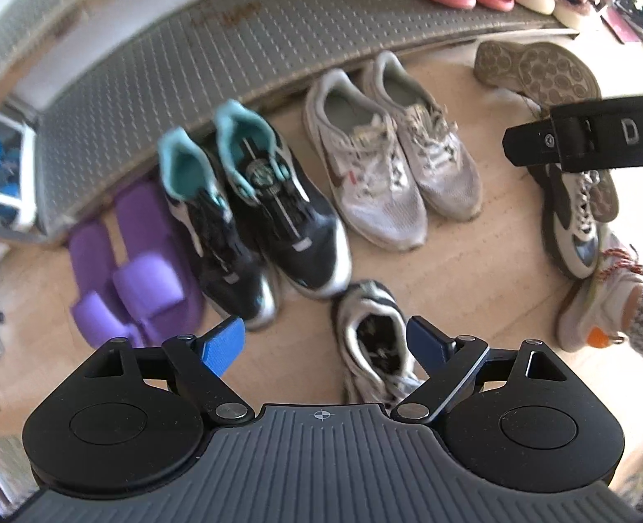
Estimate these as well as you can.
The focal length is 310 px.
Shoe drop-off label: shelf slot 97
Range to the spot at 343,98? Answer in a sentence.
The estimated depth of the spot at 343,98 from the camera is 33.2 cm.
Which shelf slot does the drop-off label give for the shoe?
The label gives shelf slot 97.
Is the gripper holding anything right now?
No, it isn't gripping anything, though a shoe lies just beyond it, between its jaws in the view.
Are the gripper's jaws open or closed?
The gripper's jaws are open, with a wide gap between them.
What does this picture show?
A gripper is held above a light floor where several sneakers and a pair of purple slides are laid out beside a grey textured rack.
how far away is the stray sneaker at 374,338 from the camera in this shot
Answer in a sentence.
The distance from the camera to the stray sneaker at 374,338 is 30.8 cm.
